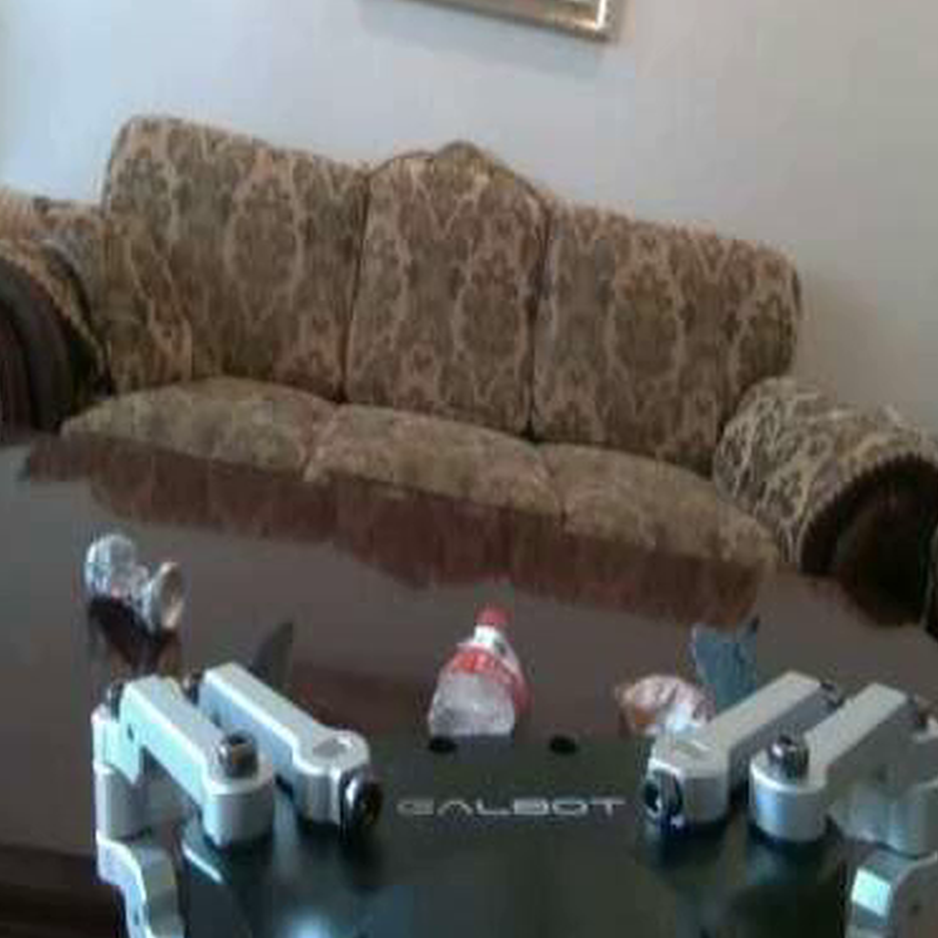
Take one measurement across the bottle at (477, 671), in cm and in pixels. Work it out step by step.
Physical size ≈ 7.7 cm
Endpoints: (442, 671), (520, 671)
Size in the image = 520 − 442 = 78 px
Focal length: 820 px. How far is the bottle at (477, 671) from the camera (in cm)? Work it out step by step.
Distance from the camera = focal length × physical size / size in the image = 820 × 7.7 / 78 = 80.9 cm
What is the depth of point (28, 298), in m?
1.794
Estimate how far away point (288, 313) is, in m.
2.354
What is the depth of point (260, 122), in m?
2.648
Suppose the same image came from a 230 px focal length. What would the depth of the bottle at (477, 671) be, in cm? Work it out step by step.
Distance from the camera = focal length × physical size / size in the image = 230 × 7.7 / 78 = 22.7 cm
